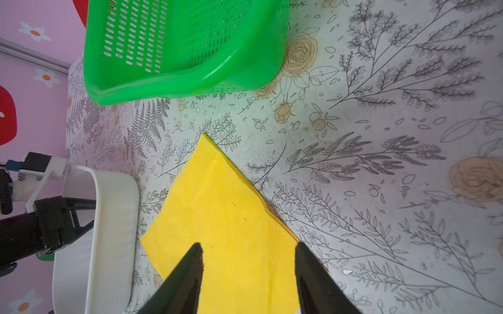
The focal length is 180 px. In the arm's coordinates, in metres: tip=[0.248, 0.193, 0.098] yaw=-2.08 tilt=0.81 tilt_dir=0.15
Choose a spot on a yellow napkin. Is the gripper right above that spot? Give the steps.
Yellow napkin: pixel (215, 213)
Spot straight below the gripper: (295, 221)
Offset right in the image ≈ -0.098 m
Offset up in the image ≈ -0.002 m
Image right, in the arm's axes = (cos(yaw), sin(yaw)) = (cos(-2.08), sin(-2.08)) = (-0.487, -0.873)
Image up, in the arm's axes = (-sin(yaw), cos(yaw)) = (0.873, -0.487)
Move = offset right × image right + offset up × image up = -0.098 × (-0.487, -0.873) + (-0.002) × (0.873, -0.487) = (0.046, 0.087) m
Goal = tip + move = (0.248, 0.193) + (0.046, 0.087) = (0.294, 0.280) m
Length of the move = √(0.046² + 0.087²) = 0.098 m
Lined up (within 0.02 m)? 0.098 ≥ 0.02, so no
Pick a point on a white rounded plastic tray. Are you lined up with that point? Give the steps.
White rounded plastic tray: pixel (93, 265)
Spot straight below the gripper: (295, 221)
Offset right in the image ≈ -0.263 m
Offset up in the image ≈ -0.072 m
Image right, in the arm's axes = (cos(yaw), sin(yaw)) = (cos(-2.08), sin(-2.08)) = (-0.487, -0.873)
Image up, in the arm's axes = (-sin(yaw), cos(yaw)) = (0.873, -0.487)
Move = offset right × image right + offset up × image up = -0.263 × (-0.487, -0.873) + (-0.072) × (0.873, -0.487) = (0.065, 0.265) m
Goal = tip + move = (0.248, 0.193) + (0.065, 0.265) = (0.313, 0.458) m
Length of the move = √(0.065² + 0.265²) = 0.273 m
Lined up (within 0.02 m)? 0.273 ≥ 0.02, so no
